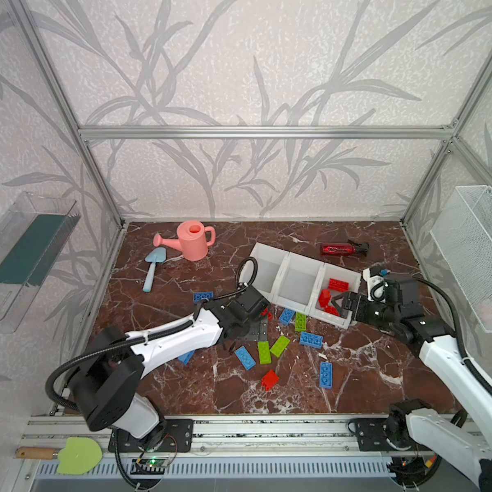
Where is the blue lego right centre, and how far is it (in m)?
(306, 338), 0.898 m
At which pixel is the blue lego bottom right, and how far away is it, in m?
(326, 370), 0.836 m
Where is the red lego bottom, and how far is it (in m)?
(270, 378), 0.814 m
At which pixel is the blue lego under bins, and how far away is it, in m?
(285, 316), 0.942 m
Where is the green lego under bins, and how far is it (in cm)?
(300, 317), 93.9 cm
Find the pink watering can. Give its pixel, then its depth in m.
(194, 239), 1.026 m
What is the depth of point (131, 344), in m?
0.461
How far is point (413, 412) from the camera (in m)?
0.644
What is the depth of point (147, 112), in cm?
93.1
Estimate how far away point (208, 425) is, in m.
0.779
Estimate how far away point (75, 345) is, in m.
0.953
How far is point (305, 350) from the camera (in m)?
0.891
